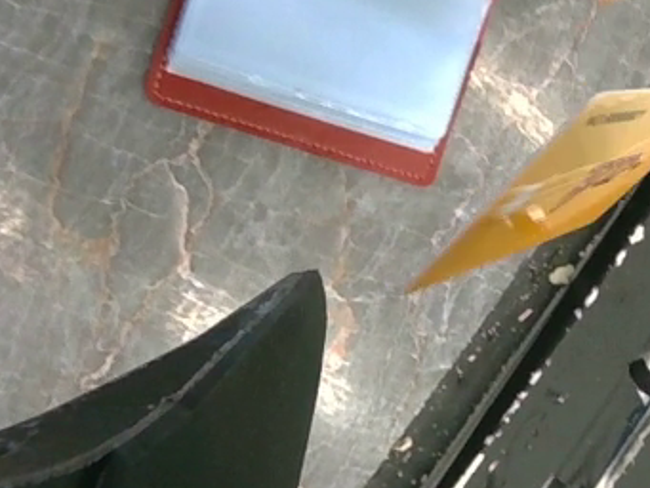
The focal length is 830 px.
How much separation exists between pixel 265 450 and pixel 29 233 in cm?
19.2

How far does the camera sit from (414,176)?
0.998ft

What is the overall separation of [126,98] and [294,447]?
178 millimetres

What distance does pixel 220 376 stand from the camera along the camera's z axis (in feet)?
0.326

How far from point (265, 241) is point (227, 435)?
204mm

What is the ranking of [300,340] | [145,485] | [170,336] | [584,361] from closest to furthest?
1. [145,485]
2. [300,340]
3. [170,336]
4. [584,361]

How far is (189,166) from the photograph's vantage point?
0.954ft

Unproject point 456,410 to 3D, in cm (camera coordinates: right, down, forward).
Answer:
(5.5, 6.9, 34.3)

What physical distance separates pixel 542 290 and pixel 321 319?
21.2 centimetres

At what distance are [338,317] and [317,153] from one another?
64 mm

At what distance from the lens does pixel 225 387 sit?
0.100m

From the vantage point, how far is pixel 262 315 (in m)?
0.120

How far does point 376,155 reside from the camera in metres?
0.299

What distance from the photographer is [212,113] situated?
0.930 feet

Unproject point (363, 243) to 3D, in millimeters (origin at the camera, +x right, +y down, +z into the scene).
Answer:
(15, -1, 311)

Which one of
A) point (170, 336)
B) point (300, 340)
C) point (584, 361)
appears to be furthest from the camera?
point (584, 361)

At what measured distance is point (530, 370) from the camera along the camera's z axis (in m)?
0.345

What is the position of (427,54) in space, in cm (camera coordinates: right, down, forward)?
(3.6, -6.6, 28.5)

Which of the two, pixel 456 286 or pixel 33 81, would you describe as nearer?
pixel 33 81

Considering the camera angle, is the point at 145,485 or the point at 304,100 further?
the point at 304,100

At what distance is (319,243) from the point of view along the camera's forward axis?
30.8 centimetres

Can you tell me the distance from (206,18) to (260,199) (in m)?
0.065

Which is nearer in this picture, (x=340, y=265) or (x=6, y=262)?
(x=6, y=262)
